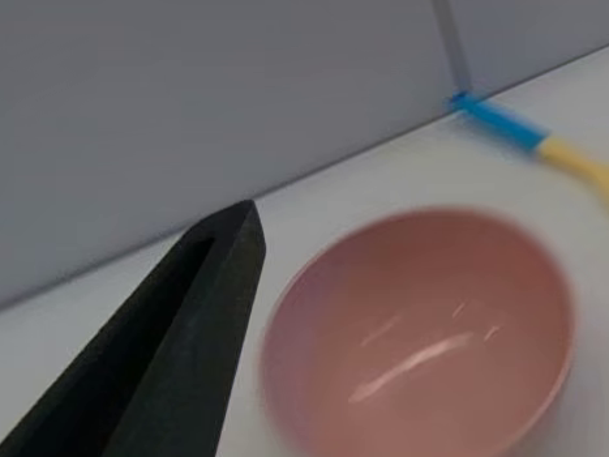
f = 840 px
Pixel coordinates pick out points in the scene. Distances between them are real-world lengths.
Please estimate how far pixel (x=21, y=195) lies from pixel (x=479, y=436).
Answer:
approximately 12.4 in
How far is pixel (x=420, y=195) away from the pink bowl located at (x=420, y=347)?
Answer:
approximately 5.1 in
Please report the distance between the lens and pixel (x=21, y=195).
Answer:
approximately 22.0 in
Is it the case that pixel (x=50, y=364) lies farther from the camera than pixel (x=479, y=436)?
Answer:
yes
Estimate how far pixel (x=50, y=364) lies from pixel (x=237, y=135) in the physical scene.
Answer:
approximately 7.1 in
